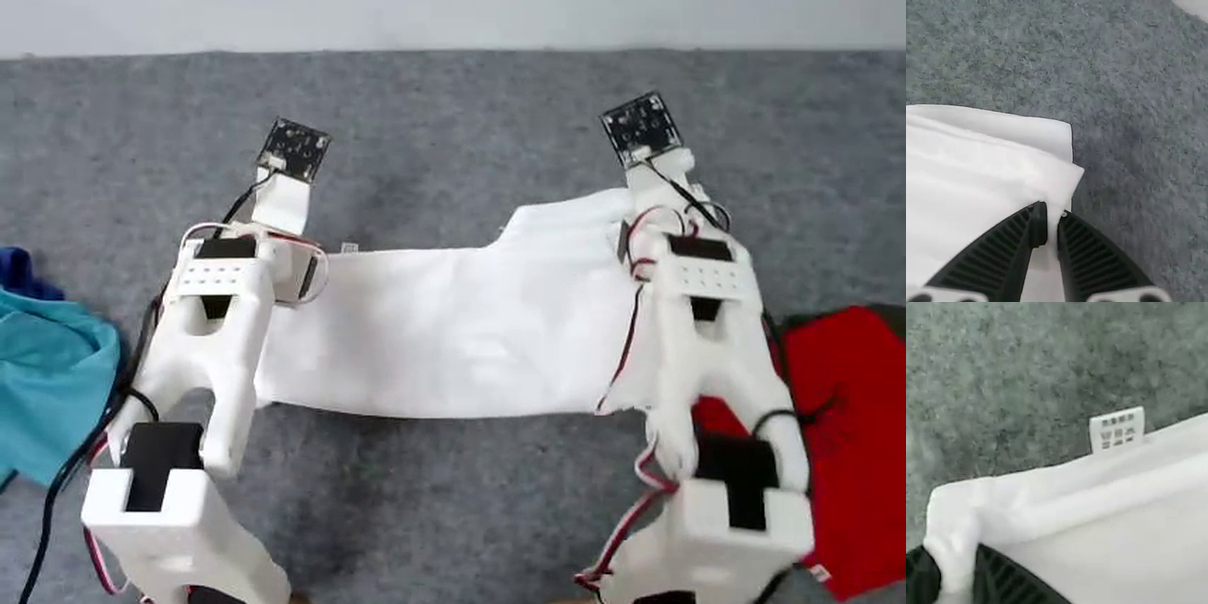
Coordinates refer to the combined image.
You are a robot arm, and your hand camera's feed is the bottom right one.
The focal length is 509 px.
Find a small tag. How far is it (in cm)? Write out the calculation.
Pixel: (1116, 429)
Edge pixels: (1091, 437), (1143, 425)
Size in pixels = sqrt((1143 - 1091)^2 + (437 - 425)^2) = 53 px
True size ≈ 1.5 cm
Depth = focal length * true size / size in pixels = 509 * 1.5 / 53 = 14.4 cm
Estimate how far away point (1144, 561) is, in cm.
13.7
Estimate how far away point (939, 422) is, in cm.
15.6
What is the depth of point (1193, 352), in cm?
14.6
